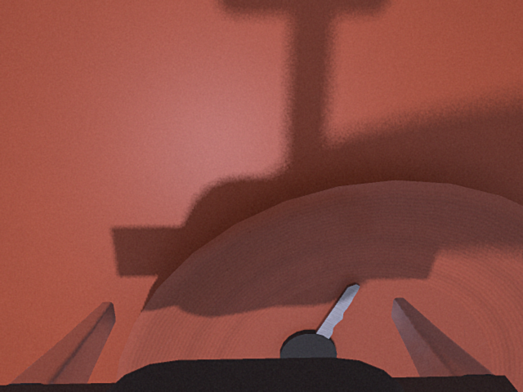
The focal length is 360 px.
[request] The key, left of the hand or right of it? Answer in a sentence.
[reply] Horizontally, the key is offset from the gripper to the right.
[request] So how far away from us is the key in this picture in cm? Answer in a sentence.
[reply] Looking through the camera, the key is about 16.8 centimeters away.
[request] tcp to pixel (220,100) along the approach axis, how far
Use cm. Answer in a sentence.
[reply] For the fingertips to be even with pixel (220,100), the arm must advance 3.1 centimeters.
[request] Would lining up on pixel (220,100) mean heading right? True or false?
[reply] false
